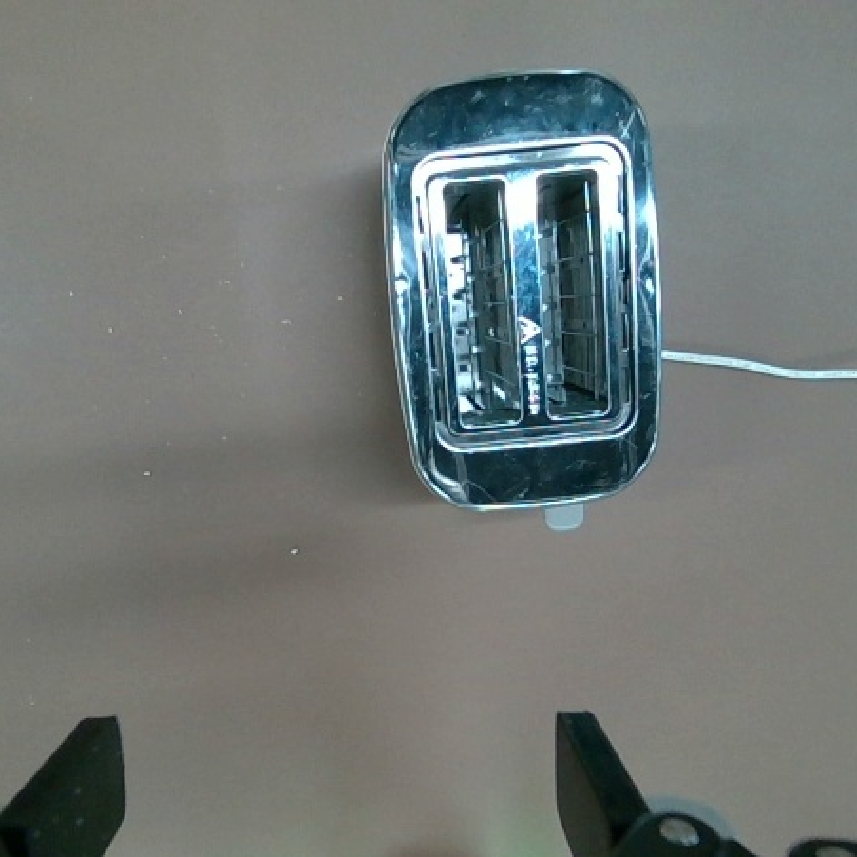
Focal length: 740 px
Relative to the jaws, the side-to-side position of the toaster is 92 mm right.
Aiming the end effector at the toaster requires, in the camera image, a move up.
